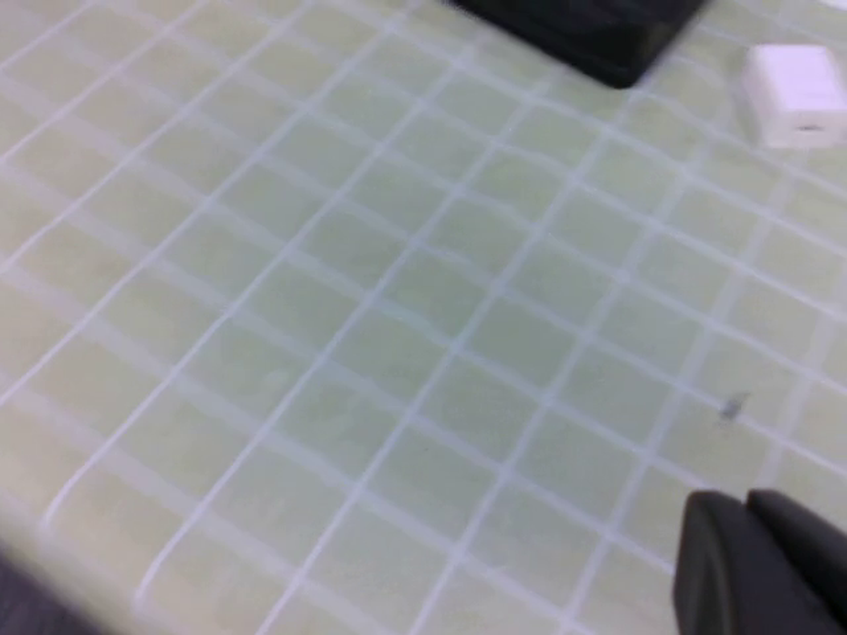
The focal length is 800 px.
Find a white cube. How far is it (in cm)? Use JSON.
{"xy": [796, 91], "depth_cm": 44.3}
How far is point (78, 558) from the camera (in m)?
0.314
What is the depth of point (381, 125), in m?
0.438
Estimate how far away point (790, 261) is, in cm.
41.7
